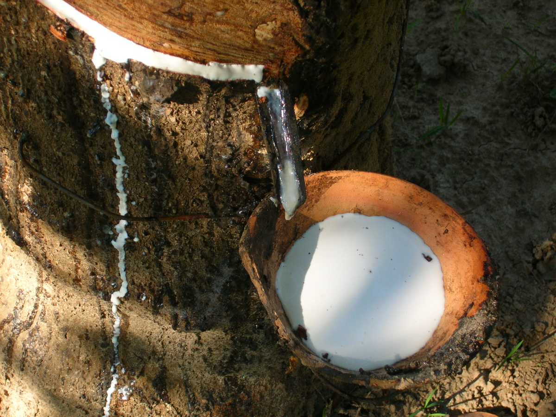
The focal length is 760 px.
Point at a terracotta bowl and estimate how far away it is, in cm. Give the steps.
Pixel: (422, 222)
Edges: (257, 206), (493, 324)
Size in pixels = √((493 − 257)² + (324 − 206)²) = 264 px
Physical size ≈ 13.7 cm
Depth = focal length × physical size / size in pixels = 760 × 13.7 / 264 = 39.4 cm
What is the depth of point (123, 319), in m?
0.45
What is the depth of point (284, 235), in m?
0.41
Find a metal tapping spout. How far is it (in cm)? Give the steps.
Pixel: (282, 145)
Edges: (272, 85), (294, 213)
Size in pixels = √((294 − 272)² + (213 − 85)²) = 130 px
Physical size ≈ 6.0 cm
Depth = focal length × physical size / size in pixels = 760 × 6.0 / 130 = 35.1 cm
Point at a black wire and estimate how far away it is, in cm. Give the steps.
Pixel: (97, 208)
Edges: (19, 158), (239, 216)
Size in pixels = √((239 − 19)² + (216 − 158)²) = 228 px
Physical size ≈ 12.0 cm
Depth = focal length × physical size / size in pixels = 760 × 12.0 / 228 = 40.0 cm
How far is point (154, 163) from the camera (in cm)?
39.0
